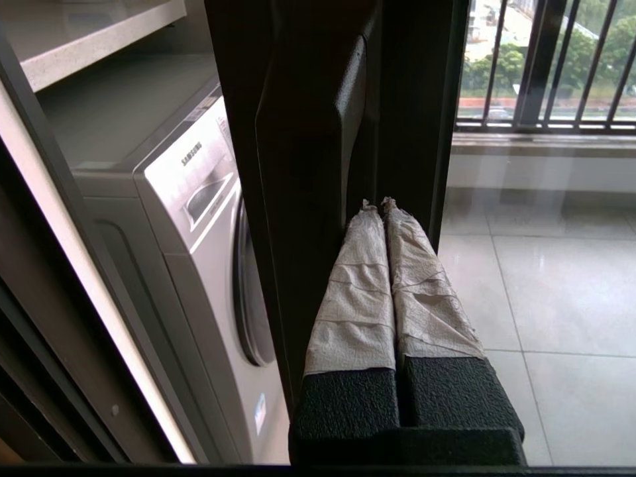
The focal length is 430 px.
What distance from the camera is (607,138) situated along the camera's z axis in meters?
1.709

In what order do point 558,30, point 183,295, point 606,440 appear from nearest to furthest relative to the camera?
point 183,295
point 606,440
point 558,30

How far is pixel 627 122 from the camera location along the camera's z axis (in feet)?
5.463

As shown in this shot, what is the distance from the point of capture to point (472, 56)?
1568mm

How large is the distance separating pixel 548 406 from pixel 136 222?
1141 mm

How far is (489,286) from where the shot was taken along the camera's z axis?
57.24 inches

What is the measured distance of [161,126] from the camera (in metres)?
0.623

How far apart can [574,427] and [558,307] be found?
1.360 feet

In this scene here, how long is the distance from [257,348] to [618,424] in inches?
39.19

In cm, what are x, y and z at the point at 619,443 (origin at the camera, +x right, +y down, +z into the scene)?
(77.4, 52.7, 105.0)

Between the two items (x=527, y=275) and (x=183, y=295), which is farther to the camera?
(x=527, y=275)

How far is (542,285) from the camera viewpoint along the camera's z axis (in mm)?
1450

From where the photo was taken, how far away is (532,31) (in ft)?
4.886

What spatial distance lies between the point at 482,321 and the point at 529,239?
18.62 inches

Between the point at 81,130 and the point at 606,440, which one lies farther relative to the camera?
the point at 606,440

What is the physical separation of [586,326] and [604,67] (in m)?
0.965

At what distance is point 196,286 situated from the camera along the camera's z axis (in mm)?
593

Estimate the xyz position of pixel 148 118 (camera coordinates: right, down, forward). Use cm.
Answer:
(-24.7, -17.6, 65.1)

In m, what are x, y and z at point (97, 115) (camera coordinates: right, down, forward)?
(-0.332, -0.186, 0.674)

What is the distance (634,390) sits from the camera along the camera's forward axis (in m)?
1.155

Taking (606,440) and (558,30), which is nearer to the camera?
(606,440)

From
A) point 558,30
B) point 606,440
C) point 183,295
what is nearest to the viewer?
point 183,295

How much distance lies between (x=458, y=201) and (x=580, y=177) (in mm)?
498
